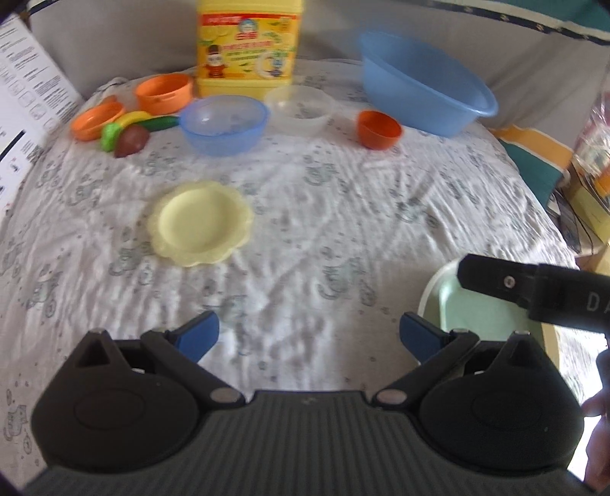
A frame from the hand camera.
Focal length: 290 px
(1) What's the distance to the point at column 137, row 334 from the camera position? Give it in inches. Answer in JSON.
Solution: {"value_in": 7.1}
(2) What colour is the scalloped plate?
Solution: The scalloped plate is pale yellow.
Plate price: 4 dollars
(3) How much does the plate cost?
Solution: The plate costs 4 dollars.
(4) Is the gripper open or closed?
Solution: It's open.
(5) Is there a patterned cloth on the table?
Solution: Yes, there is.
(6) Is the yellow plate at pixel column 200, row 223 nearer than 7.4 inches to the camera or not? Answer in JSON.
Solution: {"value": false}
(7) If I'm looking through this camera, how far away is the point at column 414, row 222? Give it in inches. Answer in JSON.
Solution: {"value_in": 11.5}
